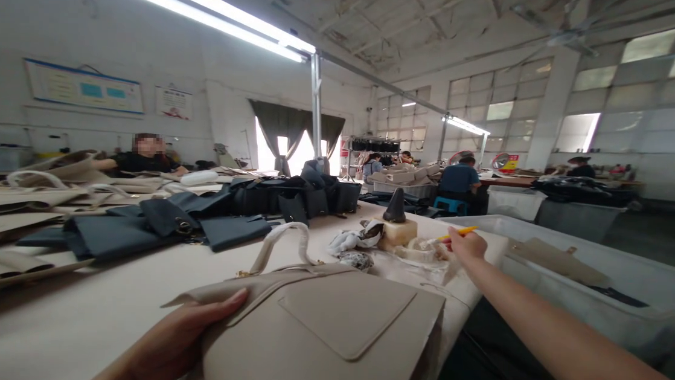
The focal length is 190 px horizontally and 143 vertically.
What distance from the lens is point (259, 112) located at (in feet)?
21.410

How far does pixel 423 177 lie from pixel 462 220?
6.963 feet

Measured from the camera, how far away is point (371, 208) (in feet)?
3.399

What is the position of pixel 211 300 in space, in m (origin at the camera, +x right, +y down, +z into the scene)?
(-0.137, 0.161, 0.230)

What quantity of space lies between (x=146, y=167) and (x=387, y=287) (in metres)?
2.743

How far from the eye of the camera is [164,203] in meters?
0.715

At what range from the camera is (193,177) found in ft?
4.923

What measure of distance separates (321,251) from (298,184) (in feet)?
1.315

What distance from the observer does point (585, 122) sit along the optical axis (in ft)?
21.702

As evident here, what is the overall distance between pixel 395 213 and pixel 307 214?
419 millimetres

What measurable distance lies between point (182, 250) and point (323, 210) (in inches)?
19.21

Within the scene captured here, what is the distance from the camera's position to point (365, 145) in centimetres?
667.4

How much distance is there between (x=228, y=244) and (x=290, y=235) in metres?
0.213

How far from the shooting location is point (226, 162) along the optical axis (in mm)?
4784

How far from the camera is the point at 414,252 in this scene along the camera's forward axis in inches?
19.58

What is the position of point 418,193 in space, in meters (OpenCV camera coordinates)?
(1.359, 0.073, 3.117)

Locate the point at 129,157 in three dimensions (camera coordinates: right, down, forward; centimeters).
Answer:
(-203.5, -43.2, 205.3)

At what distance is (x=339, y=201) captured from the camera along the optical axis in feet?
3.103
